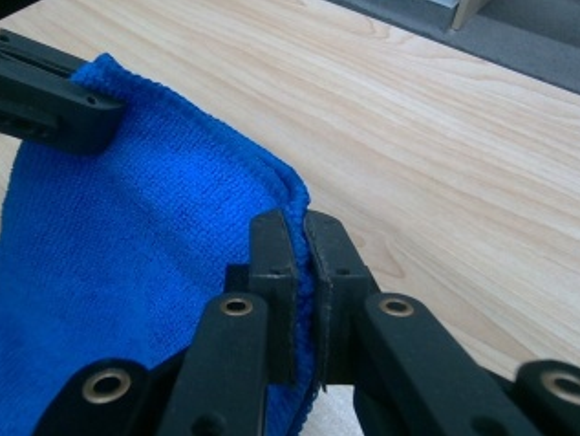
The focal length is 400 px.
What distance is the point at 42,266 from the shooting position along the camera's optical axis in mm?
151

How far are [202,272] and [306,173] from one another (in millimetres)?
141

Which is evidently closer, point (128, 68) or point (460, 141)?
point (460, 141)

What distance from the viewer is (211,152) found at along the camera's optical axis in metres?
0.122

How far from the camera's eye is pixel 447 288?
200 mm

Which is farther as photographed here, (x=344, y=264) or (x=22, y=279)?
(x=22, y=279)

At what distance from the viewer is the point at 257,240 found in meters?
0.087

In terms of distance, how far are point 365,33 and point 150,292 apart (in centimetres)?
28.0

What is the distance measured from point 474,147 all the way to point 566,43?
1342mm

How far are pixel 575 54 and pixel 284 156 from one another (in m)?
1.377

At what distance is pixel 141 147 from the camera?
130 millimetres

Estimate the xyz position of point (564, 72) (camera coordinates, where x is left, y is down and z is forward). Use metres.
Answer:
(-0.780, -0.416, 1.197)

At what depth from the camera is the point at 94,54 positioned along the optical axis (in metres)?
0.314

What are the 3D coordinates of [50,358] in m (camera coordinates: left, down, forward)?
(0.100, 0.058, 0.157)

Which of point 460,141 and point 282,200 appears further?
point 460,141

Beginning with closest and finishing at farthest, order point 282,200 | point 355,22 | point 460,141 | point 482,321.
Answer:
point 282,200 → point 482,321 → point 460,141 → point 355,22

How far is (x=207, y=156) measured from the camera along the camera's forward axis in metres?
0.122

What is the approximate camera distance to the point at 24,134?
11.8 centimetres

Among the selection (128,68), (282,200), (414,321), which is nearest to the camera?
(414,321)

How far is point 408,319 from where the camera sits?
0.221 feet

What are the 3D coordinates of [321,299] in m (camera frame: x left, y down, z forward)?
(-0.006, 0.016, 0.079)

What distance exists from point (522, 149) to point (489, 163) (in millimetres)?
25

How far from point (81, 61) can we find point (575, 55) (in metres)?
1.491
